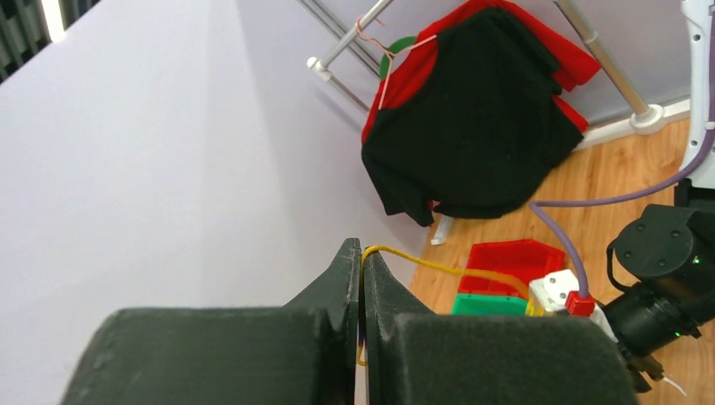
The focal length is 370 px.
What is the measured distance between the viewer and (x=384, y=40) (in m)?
0.922

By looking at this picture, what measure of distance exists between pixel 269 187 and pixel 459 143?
445mm

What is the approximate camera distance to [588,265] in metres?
0.664

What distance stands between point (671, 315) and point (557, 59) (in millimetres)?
593

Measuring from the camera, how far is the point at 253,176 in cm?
81.0

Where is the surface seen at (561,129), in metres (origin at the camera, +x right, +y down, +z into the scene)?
(0.435, -0.168, 0.794)

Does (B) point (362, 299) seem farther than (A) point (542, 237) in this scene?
No

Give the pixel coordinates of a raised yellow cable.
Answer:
(422, 263)

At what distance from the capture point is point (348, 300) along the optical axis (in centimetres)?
8.7

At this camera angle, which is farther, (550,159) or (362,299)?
(550,159)

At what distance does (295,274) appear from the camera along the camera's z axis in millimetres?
832

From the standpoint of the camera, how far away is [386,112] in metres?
0.792

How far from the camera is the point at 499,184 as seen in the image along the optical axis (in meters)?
0.849

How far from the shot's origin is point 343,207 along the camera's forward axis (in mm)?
934

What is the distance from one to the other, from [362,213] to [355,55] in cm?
43.9

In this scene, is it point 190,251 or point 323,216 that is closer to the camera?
point 190,251

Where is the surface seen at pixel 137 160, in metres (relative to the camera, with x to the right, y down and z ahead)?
(-0.428, -0.086, 0.683)

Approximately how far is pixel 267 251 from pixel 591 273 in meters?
0.642
